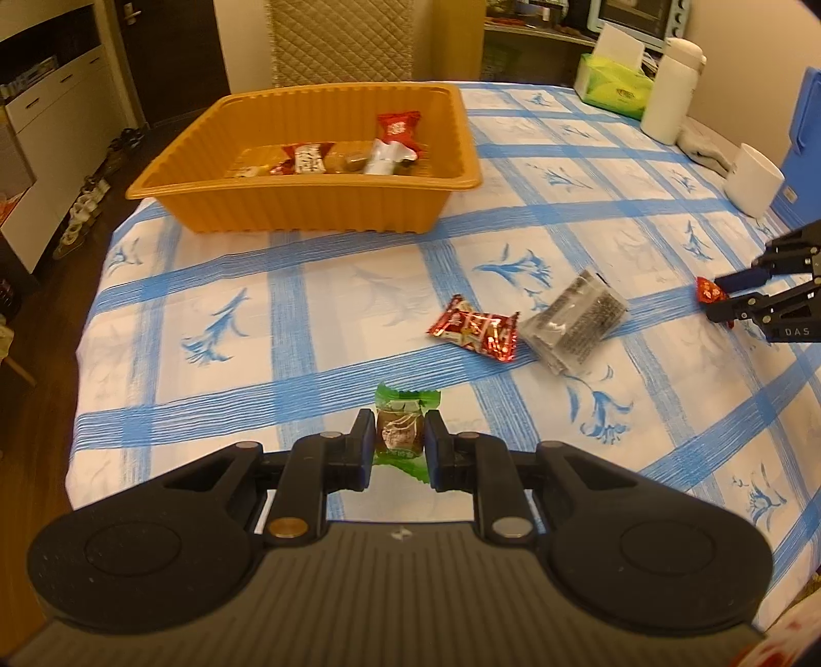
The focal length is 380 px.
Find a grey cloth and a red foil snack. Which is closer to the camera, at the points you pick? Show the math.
Grey cloth: pixel (708, 149), depth ≈ 41.3 cm
Red foil snack: pixel (475, 329), depth ≈ 22.7 cm
Comparison: 22.7 < 41.3
Answer: red foil snack
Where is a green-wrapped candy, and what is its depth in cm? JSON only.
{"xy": [403, 436], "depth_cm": 14.3}
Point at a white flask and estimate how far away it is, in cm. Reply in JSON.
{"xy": [672, 93], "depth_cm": 39.0}
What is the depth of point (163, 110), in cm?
225.2
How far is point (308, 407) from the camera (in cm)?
20.9
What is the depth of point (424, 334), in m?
0.239
